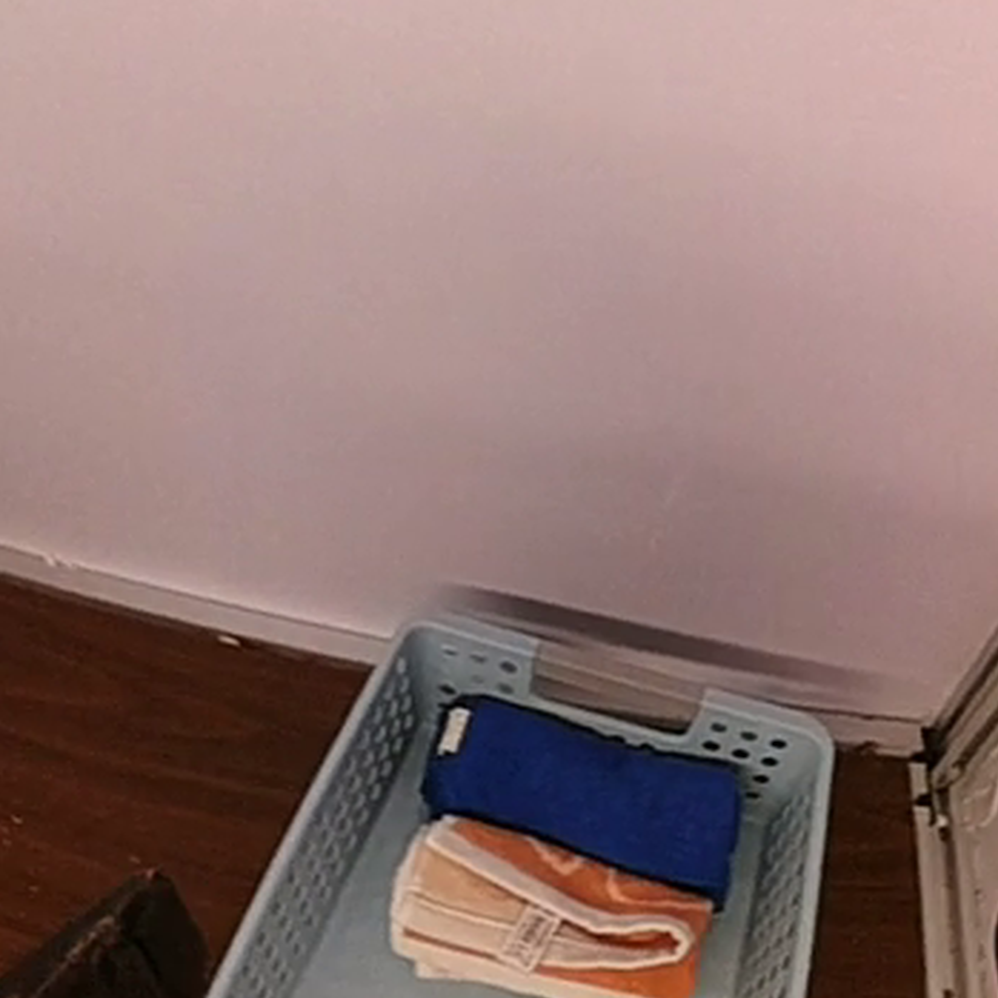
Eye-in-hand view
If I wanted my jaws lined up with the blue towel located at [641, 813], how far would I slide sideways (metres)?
To line the gripper up with the blue towel located at [641, 813], it needs to move 0.021 m to the right.

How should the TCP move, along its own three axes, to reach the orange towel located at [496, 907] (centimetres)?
The TCP reaches the orange towel located at [496, 907] after a tool-frame translation of 4.1 cm to the left, 24.9 cm down and 19.7 cm forward.

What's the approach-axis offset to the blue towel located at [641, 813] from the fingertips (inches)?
Moving straight along its axis, the tool tip reaches the level of the blue towel located at [641, 813] after 9.7 in.

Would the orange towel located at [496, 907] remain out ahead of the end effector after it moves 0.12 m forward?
yes

